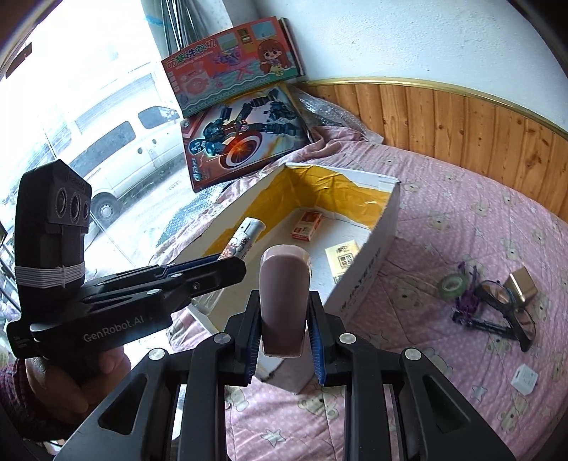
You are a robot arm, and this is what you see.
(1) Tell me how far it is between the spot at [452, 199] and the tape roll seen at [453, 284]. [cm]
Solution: 23.3
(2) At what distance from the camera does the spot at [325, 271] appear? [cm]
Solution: 34.7
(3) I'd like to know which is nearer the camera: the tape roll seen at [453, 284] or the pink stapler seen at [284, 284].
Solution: pink stapler
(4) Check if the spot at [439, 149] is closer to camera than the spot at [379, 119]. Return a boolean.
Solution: true
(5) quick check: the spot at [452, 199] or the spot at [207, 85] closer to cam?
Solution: spot at [452, 199]
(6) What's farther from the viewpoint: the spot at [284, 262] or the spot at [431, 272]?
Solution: spot at [431, 272]
